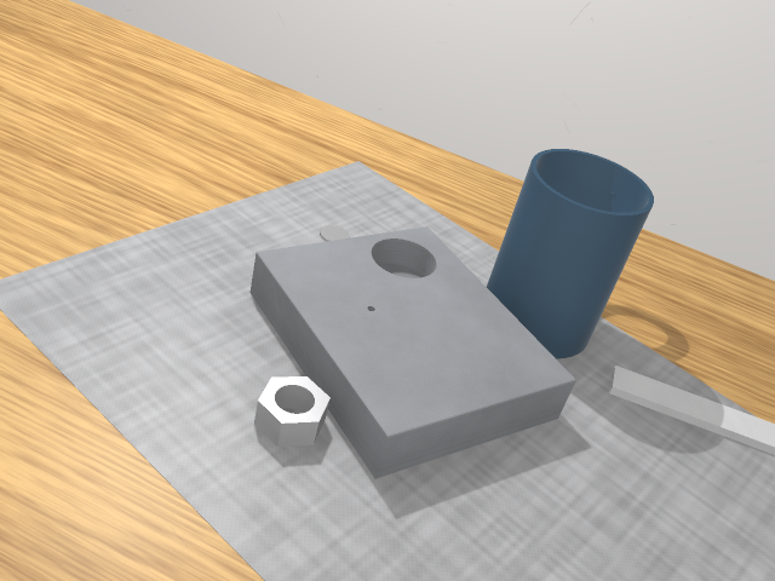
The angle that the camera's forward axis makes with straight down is 54 degrees.
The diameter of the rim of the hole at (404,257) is 41 millimeters.
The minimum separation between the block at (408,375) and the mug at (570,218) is 8 millimeters.
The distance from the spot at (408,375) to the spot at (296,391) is 58 millimeters.
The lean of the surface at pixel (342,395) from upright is 0 degrees.
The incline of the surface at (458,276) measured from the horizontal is 0 degrees.
